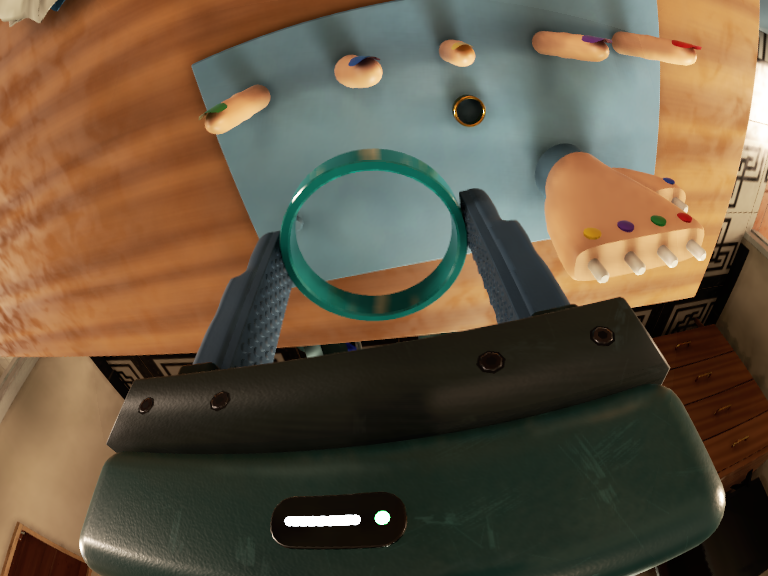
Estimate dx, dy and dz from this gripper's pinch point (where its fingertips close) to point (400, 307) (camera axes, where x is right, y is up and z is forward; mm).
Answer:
(12, -32, 10)

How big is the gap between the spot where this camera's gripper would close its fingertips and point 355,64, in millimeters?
88

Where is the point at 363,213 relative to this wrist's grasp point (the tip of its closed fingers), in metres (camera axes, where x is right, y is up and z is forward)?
(-0.011, 0.033, 0.127)

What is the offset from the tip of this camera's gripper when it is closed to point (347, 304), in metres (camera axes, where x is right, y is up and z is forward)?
(-0.011, -0.030, 0.011)

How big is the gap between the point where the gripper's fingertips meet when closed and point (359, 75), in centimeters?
8.4

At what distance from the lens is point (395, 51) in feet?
0.674

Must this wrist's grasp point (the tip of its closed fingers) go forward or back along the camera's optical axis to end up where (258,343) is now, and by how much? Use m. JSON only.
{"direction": "back", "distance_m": 0.040}

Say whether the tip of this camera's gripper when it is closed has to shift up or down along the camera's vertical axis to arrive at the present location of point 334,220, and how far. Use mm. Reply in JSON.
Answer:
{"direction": "up", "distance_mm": 28}

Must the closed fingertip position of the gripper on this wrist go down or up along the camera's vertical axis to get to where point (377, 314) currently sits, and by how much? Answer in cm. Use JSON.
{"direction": "down", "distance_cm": 3.5}

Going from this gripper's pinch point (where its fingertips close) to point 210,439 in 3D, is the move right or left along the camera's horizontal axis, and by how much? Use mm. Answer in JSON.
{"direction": "left", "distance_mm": 26}

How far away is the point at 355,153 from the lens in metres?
0.126

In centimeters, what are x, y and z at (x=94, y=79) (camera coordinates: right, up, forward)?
(-22.8, 16.4, 20.0)

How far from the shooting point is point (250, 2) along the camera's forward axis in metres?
0.186

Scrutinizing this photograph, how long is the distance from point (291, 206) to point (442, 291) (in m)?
0.069

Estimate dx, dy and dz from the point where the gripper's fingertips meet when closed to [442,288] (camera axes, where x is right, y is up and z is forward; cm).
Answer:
(2.8, -2.4, 0.2)

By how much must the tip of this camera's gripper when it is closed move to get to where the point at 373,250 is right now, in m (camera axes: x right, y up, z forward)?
(-0.004, 0.007, 0.147)

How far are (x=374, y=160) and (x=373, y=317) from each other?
0.069 metres

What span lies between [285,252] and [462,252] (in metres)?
0.068

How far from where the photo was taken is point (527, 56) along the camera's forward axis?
0.205m

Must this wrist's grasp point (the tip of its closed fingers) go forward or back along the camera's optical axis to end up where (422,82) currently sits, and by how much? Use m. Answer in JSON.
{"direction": "forward", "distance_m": 0.068}
